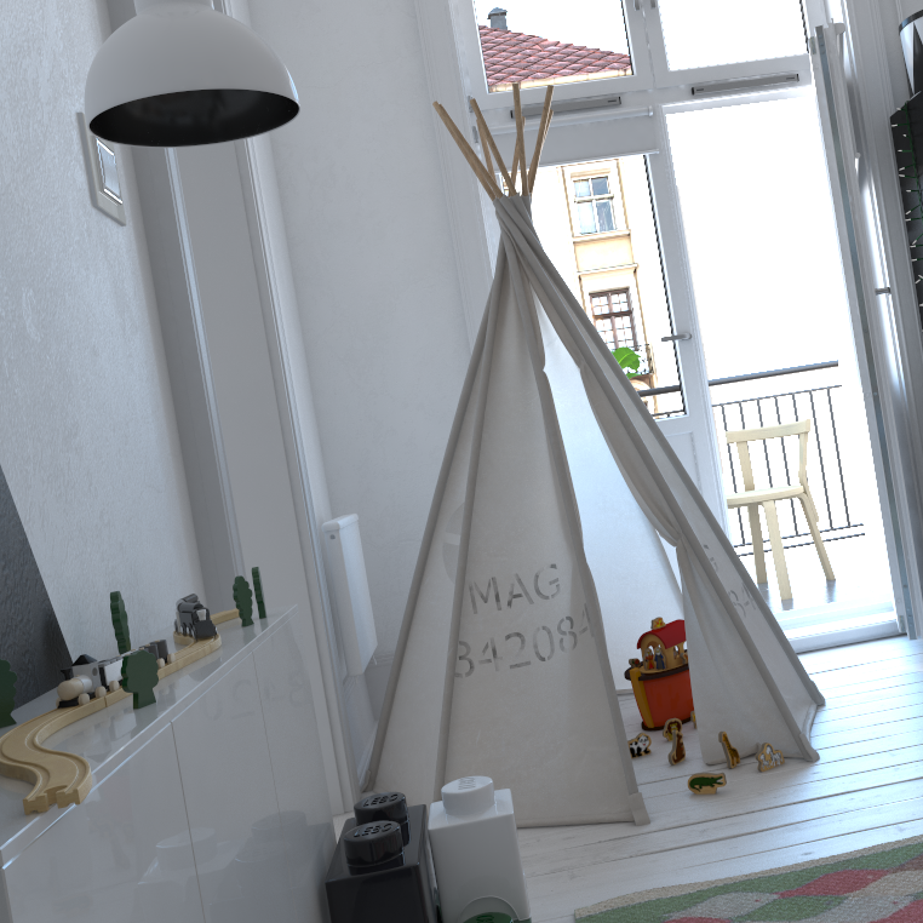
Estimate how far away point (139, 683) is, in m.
0.895
